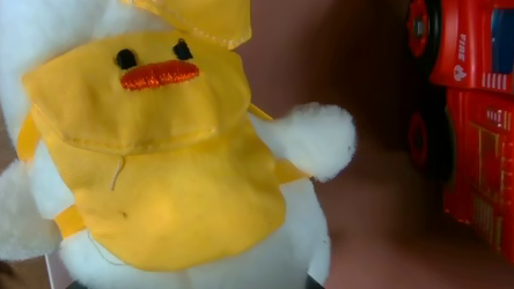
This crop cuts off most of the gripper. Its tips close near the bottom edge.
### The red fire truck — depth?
Roughly 93 millimetres.

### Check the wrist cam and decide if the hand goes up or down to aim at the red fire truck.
Up.

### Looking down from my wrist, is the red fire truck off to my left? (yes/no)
No.

